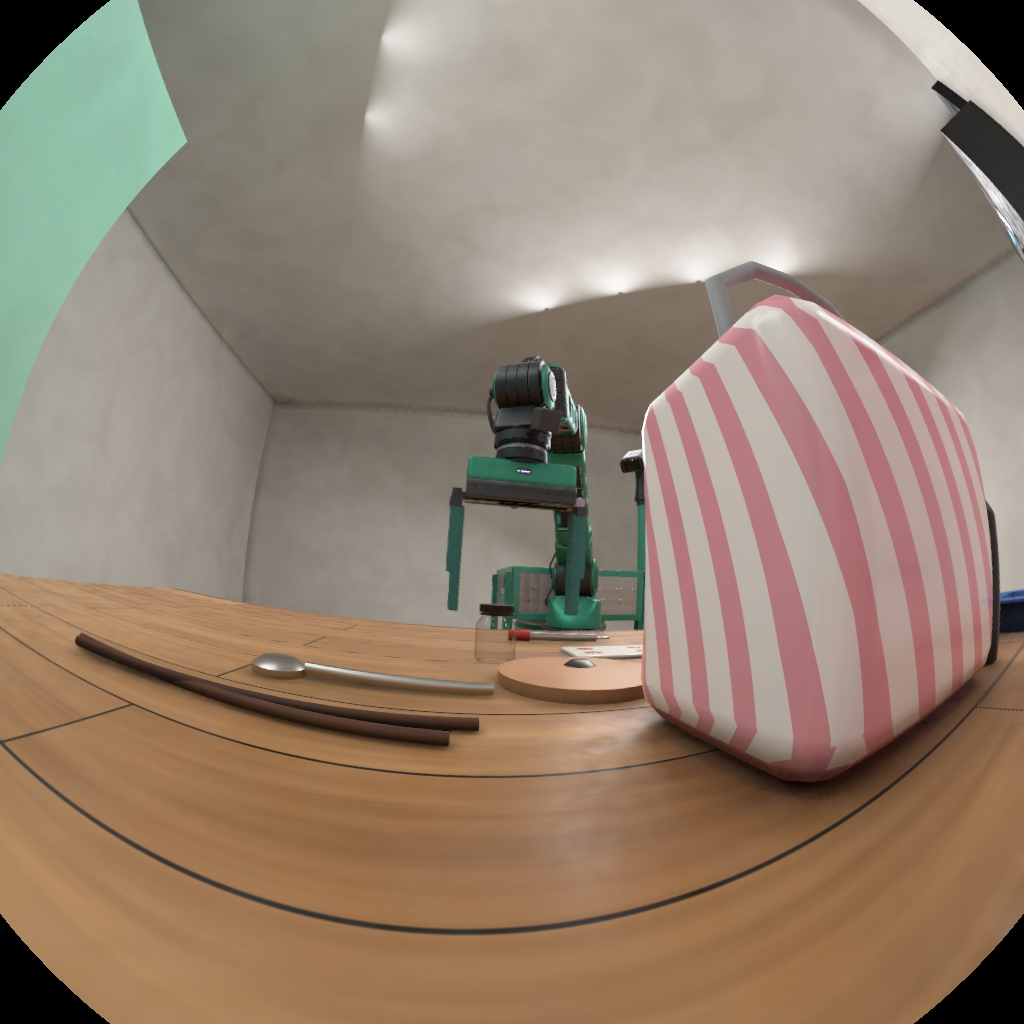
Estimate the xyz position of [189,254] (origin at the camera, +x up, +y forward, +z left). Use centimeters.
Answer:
(162.0, 148.3, 202.9)

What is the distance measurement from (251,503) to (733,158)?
4.602m

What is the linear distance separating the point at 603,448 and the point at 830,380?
4.159m

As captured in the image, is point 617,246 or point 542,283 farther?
point 542,283

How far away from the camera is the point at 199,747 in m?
0.131

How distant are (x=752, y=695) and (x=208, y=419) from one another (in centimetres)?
360.4

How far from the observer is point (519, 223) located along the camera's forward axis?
64.61 inches

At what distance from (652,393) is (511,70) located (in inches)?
114.03

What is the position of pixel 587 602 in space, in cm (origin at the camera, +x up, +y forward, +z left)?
(-25.3, 106.2, -21.1)

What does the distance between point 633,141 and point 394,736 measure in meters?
2.008

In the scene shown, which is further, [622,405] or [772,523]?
[622,405]

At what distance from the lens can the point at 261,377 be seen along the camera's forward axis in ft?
10.263

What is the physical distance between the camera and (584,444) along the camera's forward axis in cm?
86.6

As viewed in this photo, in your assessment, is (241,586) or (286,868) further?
(241,586)

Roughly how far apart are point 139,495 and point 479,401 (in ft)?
10.057

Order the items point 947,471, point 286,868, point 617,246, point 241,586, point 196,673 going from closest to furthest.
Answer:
1. point 286,868
2. point 947,471
3. point 196,673
4. point 617,246
5. point 241,586

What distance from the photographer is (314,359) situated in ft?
9.567

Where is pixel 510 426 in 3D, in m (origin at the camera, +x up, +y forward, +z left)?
(0.103, 0.464, 0.002)

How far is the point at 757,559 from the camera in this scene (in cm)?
16.3

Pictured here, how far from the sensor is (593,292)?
2137 mm

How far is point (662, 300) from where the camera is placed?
2.117 metres

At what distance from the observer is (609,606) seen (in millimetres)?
1257

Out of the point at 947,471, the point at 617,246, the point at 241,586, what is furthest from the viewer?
the point at 241,586
